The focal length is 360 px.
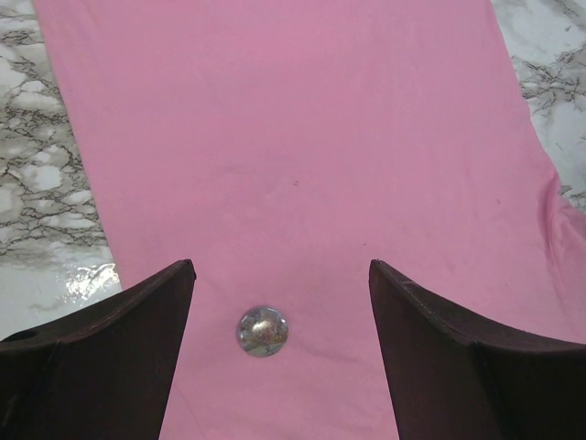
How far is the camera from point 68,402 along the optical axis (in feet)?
0.227

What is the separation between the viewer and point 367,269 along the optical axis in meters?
0.344

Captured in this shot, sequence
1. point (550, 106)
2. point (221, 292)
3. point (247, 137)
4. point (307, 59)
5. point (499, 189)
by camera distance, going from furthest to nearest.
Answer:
point (550, 106) → point (499, 189) → point (307, 59) → point (247, 137) → point (221, 292)

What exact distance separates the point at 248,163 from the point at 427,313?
269 mm

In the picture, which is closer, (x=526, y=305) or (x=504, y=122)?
(x=526, y=305)

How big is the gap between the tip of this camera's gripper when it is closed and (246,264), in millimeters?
178

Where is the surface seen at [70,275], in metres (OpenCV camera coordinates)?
(-0.186, 0.042, 0.295)

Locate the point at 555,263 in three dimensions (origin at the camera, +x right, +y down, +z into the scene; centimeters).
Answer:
(28.2, 4.2, 38.5)

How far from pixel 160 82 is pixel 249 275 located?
0.194m

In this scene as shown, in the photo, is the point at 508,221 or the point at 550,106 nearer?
the point at 508,221

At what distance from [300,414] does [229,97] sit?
29.7cm

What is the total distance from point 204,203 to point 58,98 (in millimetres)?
156

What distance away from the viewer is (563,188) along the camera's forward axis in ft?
1.318

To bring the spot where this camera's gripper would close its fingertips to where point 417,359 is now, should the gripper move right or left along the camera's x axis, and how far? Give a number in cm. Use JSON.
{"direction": "right", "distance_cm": 3.9}

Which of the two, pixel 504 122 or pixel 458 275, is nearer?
pixel 458 275

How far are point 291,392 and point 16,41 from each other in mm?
389

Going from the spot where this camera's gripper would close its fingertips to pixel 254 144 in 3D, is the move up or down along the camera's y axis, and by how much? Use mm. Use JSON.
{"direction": "up", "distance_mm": 94}

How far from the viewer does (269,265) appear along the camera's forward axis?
0.326 metres

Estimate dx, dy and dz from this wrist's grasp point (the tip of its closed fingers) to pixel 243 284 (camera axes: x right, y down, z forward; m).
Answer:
(-0.040, 0.035, 0.170)

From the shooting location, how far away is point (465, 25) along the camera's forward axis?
0.404 metres

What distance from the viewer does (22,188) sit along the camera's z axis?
29.5 cm

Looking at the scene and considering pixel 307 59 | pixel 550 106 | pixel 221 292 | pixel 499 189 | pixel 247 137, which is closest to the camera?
pixel 221 292

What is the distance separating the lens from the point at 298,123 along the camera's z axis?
0.349 metres

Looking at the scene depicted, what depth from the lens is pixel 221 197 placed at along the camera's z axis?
326mm

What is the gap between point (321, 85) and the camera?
0.359 metres

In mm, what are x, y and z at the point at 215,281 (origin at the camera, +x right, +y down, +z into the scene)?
(-70, 50, 315)

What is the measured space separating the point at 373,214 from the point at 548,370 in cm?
31.0
